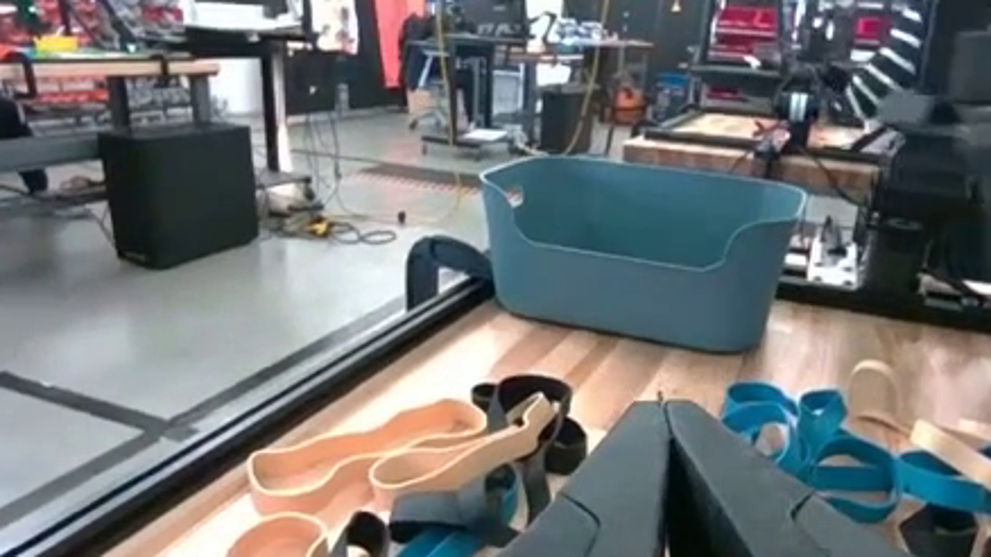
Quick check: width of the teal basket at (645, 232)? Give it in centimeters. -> 24.3cm
